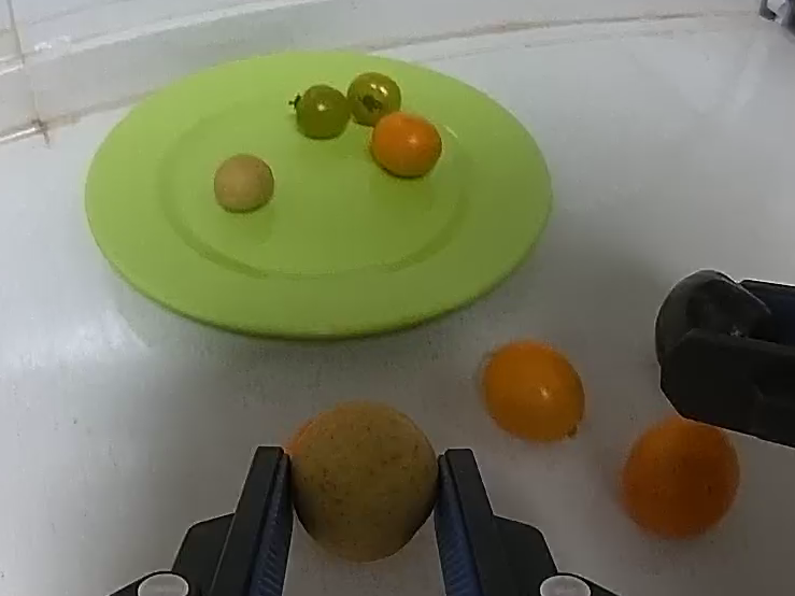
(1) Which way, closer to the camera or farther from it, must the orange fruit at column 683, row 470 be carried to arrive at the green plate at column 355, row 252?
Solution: farther
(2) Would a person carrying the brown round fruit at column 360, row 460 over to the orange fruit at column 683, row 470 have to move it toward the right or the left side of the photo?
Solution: right
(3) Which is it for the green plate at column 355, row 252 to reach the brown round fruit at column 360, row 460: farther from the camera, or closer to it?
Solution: closer
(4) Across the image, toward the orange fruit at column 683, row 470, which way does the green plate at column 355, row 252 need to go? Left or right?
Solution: right
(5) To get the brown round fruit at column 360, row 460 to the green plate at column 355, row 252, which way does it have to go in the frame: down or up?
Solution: up
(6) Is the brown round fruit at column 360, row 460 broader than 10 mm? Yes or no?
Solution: yes
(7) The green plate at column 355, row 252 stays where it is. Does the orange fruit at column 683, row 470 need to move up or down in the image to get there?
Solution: up
